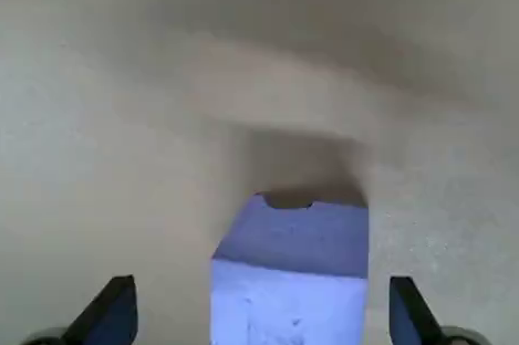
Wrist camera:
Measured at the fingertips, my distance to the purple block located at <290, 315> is 1.6 cm.
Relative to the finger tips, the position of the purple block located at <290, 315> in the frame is lower.
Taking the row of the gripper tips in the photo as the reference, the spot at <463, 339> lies below it.
